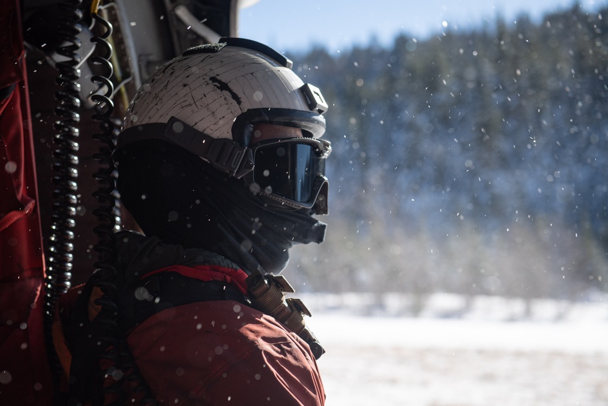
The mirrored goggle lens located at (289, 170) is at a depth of 110.9 cm.
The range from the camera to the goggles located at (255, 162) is 109.7 cm.
